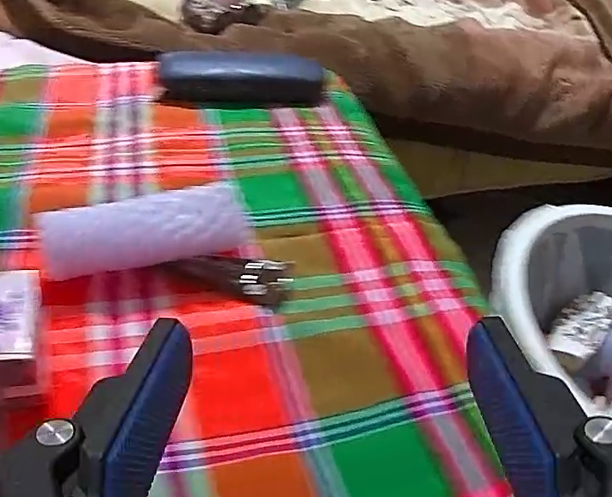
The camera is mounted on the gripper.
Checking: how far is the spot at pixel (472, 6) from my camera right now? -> 1.034 m.
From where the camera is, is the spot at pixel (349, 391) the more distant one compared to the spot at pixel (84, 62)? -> No.
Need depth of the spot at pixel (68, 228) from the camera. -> 0.236 m.
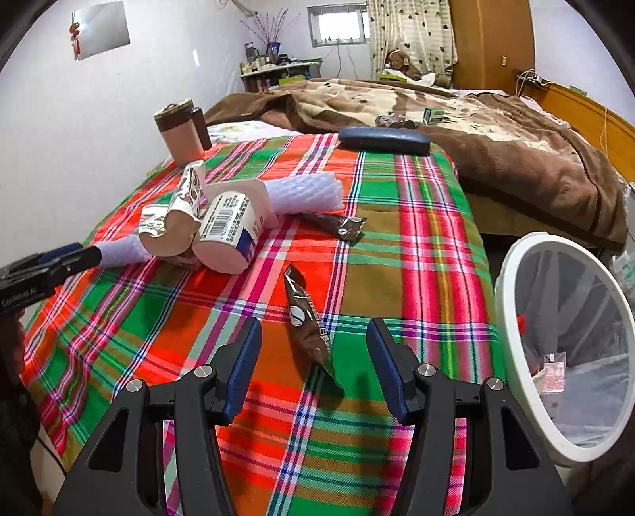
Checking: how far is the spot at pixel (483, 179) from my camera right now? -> 0.463 m.
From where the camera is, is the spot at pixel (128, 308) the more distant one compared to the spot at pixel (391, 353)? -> Yes.
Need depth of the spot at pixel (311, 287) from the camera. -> 0.175 m.
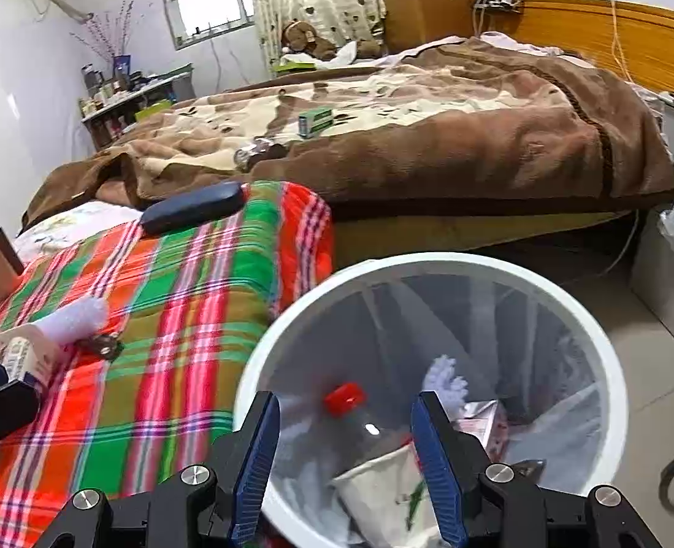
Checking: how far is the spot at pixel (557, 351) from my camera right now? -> 0.236 m.
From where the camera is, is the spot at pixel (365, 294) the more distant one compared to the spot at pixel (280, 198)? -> No.
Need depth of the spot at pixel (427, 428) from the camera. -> 0.096 m.
